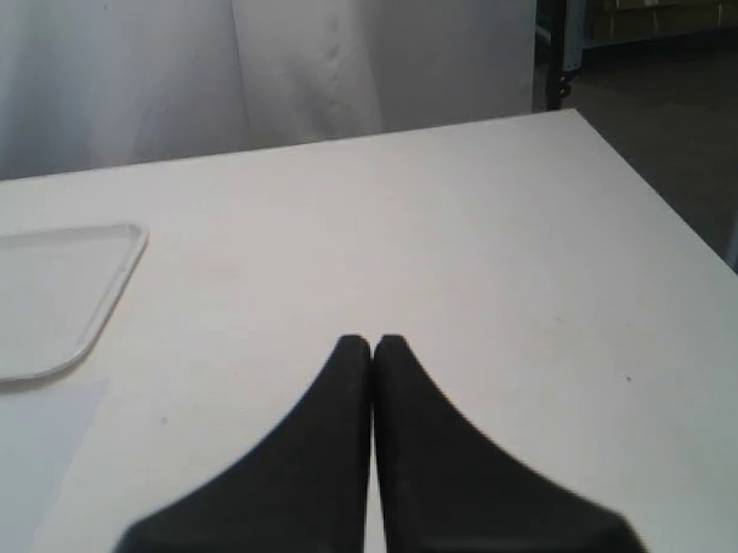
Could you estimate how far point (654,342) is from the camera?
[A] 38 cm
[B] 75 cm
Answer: A
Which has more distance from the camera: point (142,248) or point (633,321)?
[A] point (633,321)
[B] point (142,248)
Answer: B
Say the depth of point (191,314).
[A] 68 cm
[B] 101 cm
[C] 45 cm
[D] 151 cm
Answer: C
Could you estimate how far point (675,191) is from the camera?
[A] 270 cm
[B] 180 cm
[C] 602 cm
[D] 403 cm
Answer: B
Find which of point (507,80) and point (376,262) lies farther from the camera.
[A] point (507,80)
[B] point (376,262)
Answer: A
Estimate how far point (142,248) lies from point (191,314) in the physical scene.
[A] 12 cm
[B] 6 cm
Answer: A
